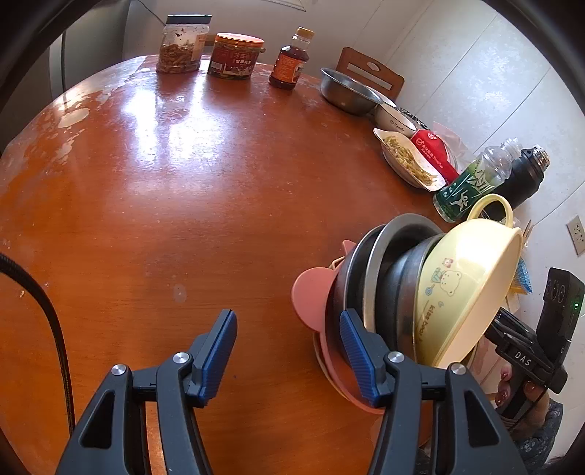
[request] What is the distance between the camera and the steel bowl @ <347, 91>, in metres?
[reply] Its depth is about 0.375 metres.
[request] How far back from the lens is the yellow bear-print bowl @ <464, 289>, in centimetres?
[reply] The yellow bear-print bowl @ <464, 289> sits about 8.1 centimetres away.
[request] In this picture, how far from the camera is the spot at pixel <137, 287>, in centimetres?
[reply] It's about 13.5 centimetres away.
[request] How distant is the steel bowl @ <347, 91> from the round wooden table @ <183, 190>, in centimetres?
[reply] 41.1 centimetres or so.
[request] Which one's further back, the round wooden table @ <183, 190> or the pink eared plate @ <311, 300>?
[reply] The round wooden table, I'd say.
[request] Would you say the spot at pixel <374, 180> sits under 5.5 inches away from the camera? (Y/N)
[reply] N.
